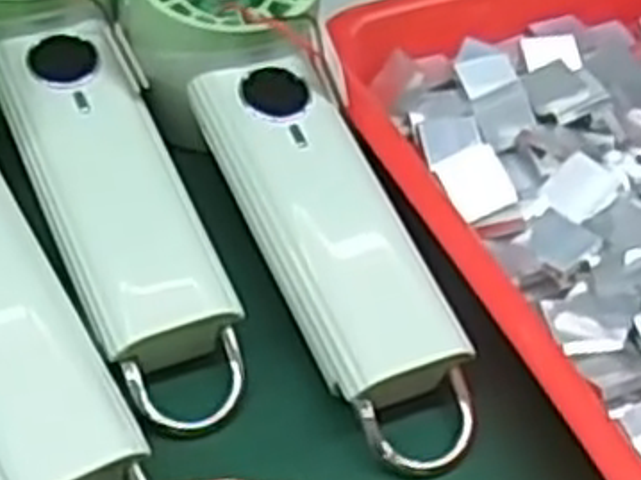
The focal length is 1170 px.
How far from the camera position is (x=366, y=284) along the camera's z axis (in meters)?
0.33

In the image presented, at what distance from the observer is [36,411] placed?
0.29m

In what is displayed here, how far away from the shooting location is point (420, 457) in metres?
0.32

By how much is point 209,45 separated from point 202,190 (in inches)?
1.73

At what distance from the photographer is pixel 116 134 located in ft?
1.15

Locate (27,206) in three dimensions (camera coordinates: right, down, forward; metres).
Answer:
(-0.086, -0.010, 0.345)

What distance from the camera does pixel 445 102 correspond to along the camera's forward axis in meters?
0.40

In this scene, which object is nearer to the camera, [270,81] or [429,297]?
[429,297]

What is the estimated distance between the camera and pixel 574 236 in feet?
1.15

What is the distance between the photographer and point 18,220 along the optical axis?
0.33 meters

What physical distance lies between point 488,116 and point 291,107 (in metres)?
0.07

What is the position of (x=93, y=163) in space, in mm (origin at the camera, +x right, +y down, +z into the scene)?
(-66, -22, 344)

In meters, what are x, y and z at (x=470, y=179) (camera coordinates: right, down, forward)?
(0.047, -0.019, 0.367)

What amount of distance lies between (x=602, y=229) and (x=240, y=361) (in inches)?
4.65

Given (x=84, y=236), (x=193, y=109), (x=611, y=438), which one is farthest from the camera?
(x=193, y=109)

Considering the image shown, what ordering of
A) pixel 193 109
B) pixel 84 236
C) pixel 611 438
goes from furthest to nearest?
pixel 193 109 > pixel 84 236 > pixel 611 438

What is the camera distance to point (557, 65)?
1.342 feet

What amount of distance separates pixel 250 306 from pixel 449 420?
0.07 meters

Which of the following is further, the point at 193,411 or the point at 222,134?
the point at 222,134

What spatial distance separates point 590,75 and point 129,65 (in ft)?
0.52

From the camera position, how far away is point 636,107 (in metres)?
0.40

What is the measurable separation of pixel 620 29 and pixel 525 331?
16.9 cm

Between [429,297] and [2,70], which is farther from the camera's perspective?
[2,70]
